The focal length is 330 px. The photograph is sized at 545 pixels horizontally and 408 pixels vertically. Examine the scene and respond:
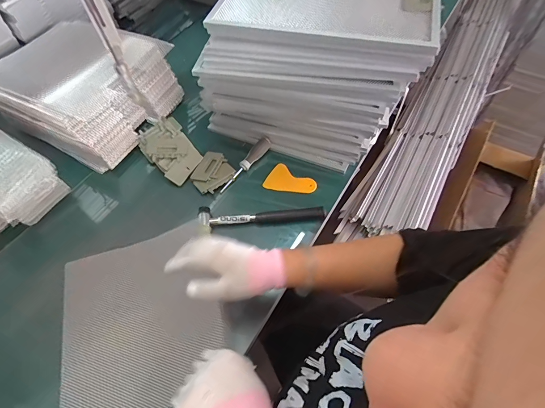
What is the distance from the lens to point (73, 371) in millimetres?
489

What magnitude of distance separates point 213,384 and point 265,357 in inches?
16.94

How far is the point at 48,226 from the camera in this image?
0.665m

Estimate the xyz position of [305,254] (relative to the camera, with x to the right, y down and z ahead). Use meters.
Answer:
(0.047, 0.073, 0.474)

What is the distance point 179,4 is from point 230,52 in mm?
880

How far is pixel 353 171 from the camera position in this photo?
71.3 centimetres

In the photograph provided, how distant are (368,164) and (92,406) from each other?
0.896 meters

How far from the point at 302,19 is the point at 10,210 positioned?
775mm

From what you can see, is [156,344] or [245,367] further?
[156,344]

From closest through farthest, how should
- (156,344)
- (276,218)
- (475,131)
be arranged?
1. (156,344)
2. (276,218)
3. (475,131)

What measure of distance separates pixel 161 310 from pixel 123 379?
0.109m

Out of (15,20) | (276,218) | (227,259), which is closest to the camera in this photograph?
(227,259)

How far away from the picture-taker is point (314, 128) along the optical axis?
0.653 m

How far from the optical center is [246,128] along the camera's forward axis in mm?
729

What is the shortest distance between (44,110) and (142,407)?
56.1 cm

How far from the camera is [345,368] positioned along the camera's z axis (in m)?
0.336

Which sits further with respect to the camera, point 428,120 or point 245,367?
point 428,120

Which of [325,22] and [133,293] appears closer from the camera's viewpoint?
[133,293]

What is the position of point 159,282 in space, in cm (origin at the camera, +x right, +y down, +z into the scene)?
(-19.7, 13.8, 56.9)

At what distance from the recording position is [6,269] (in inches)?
24.22

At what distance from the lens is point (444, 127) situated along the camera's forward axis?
0.907 metres

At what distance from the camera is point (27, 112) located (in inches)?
26.11

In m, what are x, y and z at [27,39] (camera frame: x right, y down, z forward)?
(-0.643, -0.432, 0.845)
